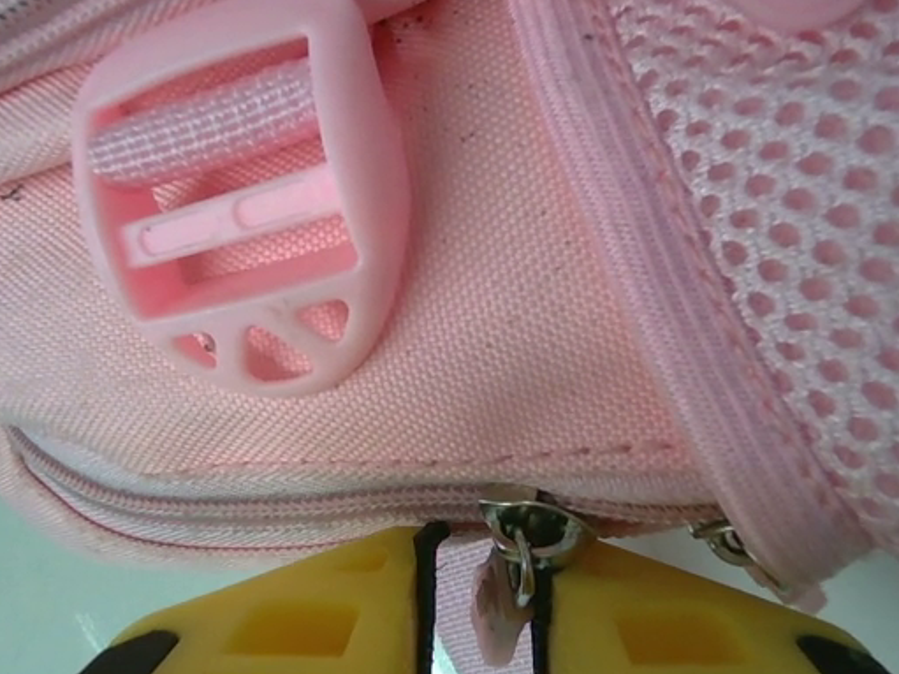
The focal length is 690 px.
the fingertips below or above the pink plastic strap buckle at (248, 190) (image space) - Below.
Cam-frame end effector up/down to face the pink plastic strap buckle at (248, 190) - Up.
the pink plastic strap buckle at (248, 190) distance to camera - 6.8 centimeters.
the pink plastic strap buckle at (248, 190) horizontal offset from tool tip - 2.3 centimeters to the left.
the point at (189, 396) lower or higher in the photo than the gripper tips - Higher.
